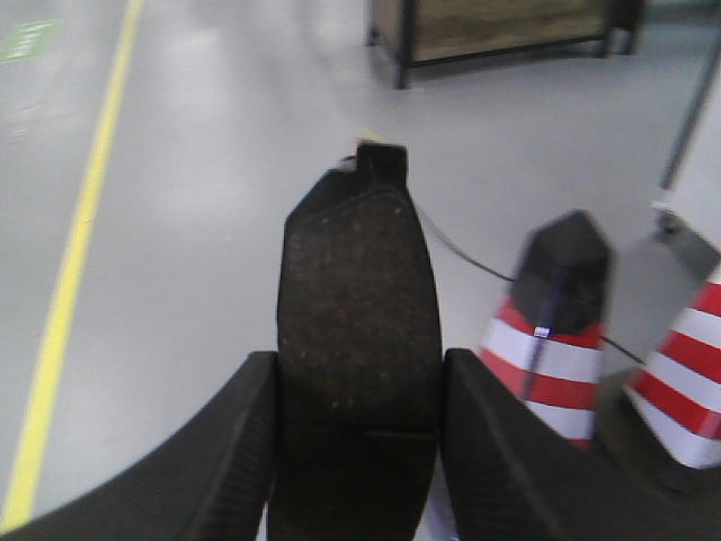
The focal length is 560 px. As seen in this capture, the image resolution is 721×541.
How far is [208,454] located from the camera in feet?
0.252

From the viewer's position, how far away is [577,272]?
78.5 centimetres

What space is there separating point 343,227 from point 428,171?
2.029 metres

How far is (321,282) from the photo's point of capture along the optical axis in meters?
0.130

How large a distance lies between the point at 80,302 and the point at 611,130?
205.6 cm

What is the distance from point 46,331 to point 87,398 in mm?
299

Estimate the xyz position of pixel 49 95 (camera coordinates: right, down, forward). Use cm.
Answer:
(-155.4, -79.1, 278.9)

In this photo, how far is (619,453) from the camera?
1.190m

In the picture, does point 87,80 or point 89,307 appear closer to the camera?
point 89,307

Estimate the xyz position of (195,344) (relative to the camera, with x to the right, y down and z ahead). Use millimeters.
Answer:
(-443, 244, 1495)

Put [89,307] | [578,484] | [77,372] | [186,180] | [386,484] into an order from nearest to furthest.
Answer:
[578,484] < [386,484] < [77,372] < [89,307] < [186,180]

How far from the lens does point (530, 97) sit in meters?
2.552

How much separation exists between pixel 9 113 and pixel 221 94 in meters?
1.000

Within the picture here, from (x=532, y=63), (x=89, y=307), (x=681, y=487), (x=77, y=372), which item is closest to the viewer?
(x=681, y=487)

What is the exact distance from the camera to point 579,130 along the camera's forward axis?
90.46 inches

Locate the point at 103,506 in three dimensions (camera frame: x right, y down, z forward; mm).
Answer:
(-30, 29, 65)

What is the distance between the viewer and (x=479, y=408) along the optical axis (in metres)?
0.093

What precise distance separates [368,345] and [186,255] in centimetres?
174.8

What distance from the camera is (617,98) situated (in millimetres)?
2497

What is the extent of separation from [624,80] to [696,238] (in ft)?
3.929

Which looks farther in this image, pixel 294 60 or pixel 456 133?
pixel 294 60

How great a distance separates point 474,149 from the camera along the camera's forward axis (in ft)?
7.302
